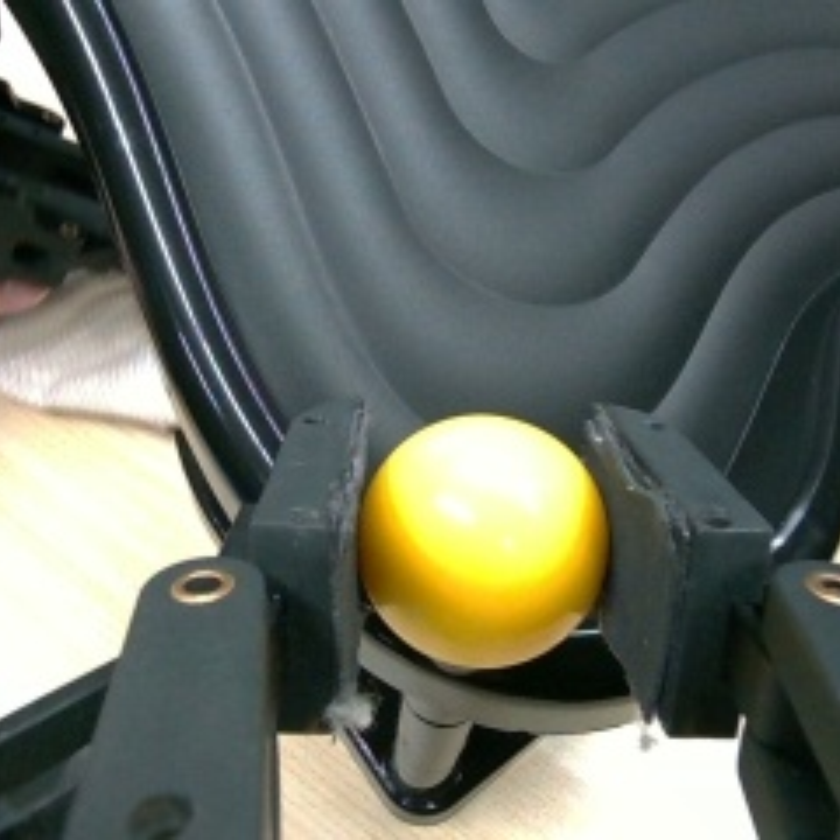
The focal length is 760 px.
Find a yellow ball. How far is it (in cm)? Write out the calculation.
Position in the image: (481, 533)
Endpoints: (484, 414), (484, 666)
Size in the image = 666 - 414 = 252 px
True size ≈ 3.0 cm
Depth = focal length × true size / size in the image = 760 × 3.0 / 252 = 9.0 cm
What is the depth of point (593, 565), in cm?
9.0
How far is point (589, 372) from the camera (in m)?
0.157
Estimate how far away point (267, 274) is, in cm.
14.0
